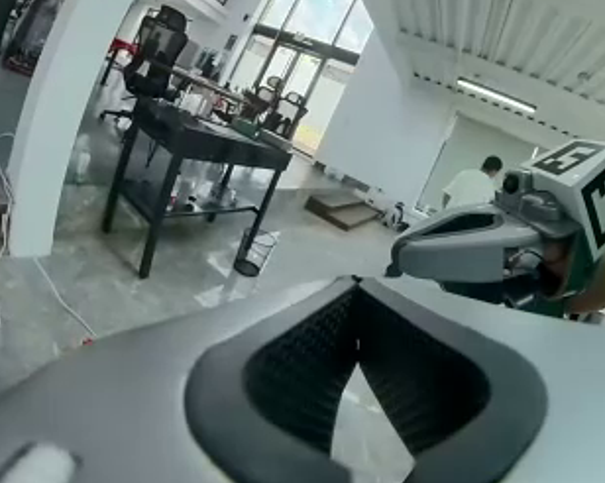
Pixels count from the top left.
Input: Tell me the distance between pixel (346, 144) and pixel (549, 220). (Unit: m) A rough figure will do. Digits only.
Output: 4.7
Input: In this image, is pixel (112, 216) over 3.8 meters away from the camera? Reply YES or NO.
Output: NO.
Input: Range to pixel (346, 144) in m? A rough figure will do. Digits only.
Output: 4.6
